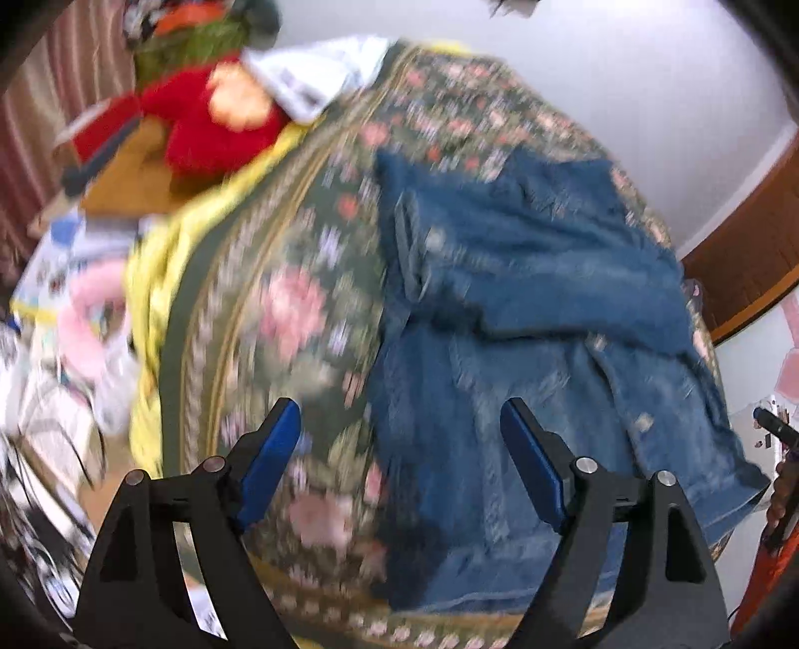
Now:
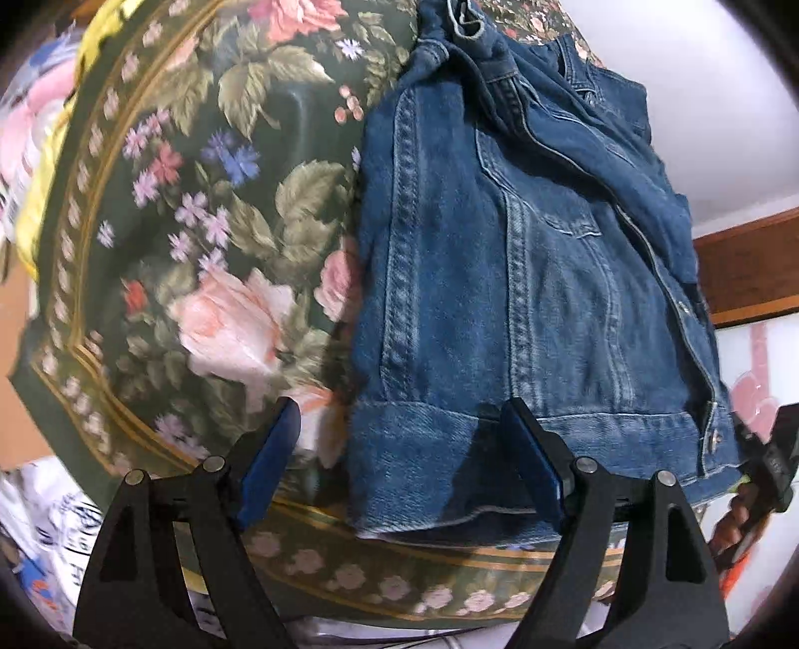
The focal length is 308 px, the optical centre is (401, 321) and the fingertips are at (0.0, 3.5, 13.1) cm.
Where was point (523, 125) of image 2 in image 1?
[485, 322]
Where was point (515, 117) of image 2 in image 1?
[477, 319]
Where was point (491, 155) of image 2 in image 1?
[464, 359]
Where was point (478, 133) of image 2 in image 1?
[452, 344]
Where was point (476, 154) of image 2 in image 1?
[450, 368]
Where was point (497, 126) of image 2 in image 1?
[465, 331]
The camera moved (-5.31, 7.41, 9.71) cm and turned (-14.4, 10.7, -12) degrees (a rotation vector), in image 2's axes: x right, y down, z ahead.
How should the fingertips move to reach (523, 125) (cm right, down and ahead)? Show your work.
Same point in image 1: (485, 322)
Lens distortion: too large to triangulate
Estimated depth ≈ 15.3 cm
Right of the camera ≈ 7.7 cm
Down from the camera ≈ -12.3 cm
Offset = (right, down, depth) - fingertips = (7.7, -12.3, 15.3) - (0.0, 3.5, 13.1) = (7.7, -15.8, 2.2) cm
Between the fingers? no
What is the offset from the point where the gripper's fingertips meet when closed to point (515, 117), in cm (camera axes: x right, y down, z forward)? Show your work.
Same point in image 1: (477, 319)
Lens distortion: too large to triangulate
Estimated depth ≈ 15.1 cm
Right of the camera ≈ 7.1 cm
Down from the camera ≈ -12.7 cm
Offset = (right, down, depth) - fingertips = (7.1, -12.7, 15.1) - (0.0, 3.5, 13.1) = (7.1, -16.2, 2.0) cm
Between the fingers? no
